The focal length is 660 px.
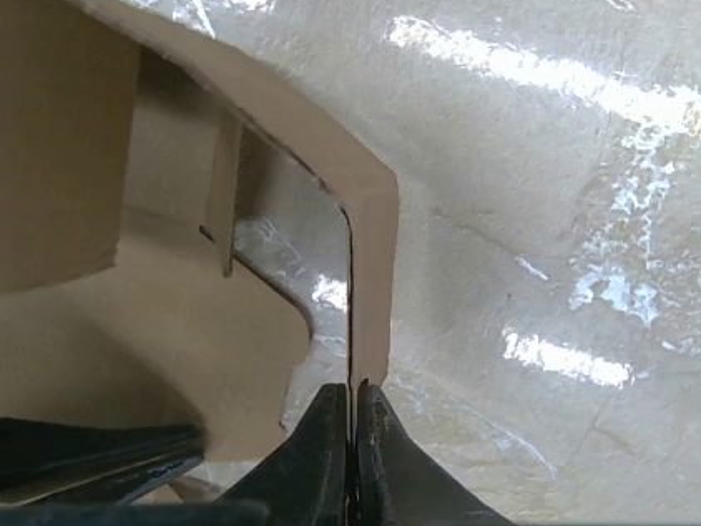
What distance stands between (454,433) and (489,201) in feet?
0.28

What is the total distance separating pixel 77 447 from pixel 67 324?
0.06 metres

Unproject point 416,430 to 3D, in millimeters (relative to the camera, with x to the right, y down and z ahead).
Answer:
(24, 61, 235)

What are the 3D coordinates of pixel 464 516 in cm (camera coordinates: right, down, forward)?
(0.6, 1.3, 3.2)

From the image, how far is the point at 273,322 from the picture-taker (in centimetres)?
22.8

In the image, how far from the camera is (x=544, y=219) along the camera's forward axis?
21.3 cm

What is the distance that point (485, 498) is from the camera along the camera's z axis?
23.8 centimetres

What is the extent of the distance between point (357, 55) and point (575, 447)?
0.15 m

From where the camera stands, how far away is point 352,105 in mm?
213

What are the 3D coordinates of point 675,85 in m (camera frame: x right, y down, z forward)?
(0.098, -0.054, 0.200)

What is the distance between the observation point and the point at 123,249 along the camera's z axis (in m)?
0.23

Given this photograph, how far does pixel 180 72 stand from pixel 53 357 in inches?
4.52

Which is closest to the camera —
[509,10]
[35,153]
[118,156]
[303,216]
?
[35,153]

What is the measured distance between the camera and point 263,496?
8.0 cm

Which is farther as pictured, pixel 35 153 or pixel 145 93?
pixel 145 93

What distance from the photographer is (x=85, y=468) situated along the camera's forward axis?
0.20 metres

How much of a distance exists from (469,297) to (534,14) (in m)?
0.09

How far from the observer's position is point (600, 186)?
0.21 meters

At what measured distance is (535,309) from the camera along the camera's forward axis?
22.0 cm

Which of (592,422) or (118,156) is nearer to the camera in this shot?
(118,156)

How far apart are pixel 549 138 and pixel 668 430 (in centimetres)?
11.1

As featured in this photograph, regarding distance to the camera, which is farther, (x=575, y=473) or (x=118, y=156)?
(x=575, y=473)

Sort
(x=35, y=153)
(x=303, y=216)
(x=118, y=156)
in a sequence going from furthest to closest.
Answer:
(x=303, y=216), (x=118, y=156), (x=35, y=153)
